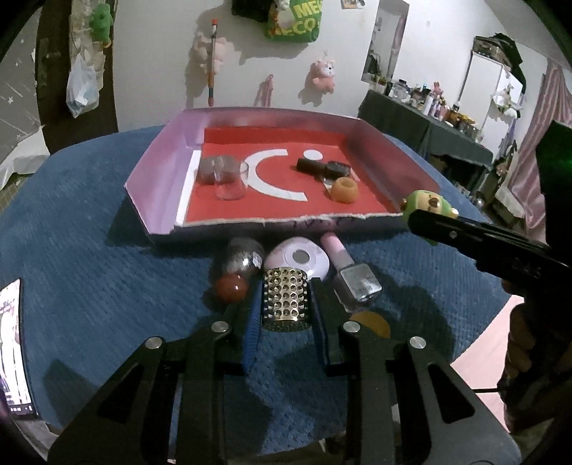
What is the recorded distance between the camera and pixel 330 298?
0.099 metres

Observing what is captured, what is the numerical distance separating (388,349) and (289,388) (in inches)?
3.43

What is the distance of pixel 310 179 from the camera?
0.299 metres

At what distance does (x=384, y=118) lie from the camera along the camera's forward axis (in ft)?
4.249

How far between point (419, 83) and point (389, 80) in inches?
16.03

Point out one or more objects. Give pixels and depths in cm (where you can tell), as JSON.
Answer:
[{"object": "orange ring", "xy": [344, 190]}, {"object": "pink case", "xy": [299, 259], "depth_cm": 17.0}, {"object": "red-floored tray", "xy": [157, 171], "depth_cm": 20.3}, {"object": "blue desk", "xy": [89, 286]}, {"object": "studded metal cylinder", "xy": [286, 299], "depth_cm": 10.7}, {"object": "glass", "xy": [231, 180]}]

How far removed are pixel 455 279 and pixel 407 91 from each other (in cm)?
166.0

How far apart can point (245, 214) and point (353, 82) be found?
1647mm

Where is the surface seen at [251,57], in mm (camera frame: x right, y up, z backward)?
(-203, 1075, -1069)

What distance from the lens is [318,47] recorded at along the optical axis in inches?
42.95

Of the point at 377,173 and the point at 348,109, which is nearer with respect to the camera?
the point at 377,173

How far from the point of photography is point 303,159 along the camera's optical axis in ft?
1.006

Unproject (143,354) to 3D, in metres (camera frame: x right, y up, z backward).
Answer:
(-0.050, -0.045, -0.058)

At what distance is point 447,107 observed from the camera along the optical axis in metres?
1.327

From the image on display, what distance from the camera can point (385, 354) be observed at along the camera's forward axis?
6.5cm

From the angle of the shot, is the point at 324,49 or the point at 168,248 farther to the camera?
the point at 324,49

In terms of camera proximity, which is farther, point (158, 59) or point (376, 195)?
point (158, 59)

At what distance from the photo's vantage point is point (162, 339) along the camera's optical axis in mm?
68
